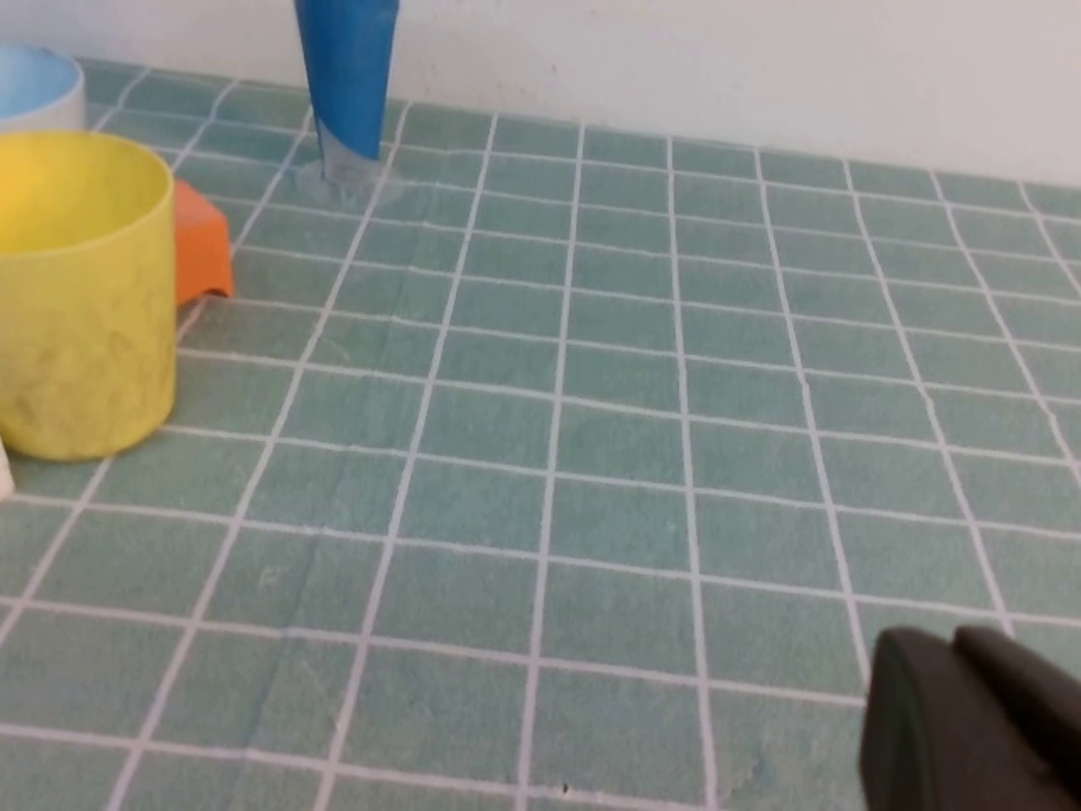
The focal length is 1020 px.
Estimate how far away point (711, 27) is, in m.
0.53
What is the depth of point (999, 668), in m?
0.10
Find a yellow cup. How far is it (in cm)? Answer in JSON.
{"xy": [76, 296], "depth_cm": 29.5}
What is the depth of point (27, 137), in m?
0.34
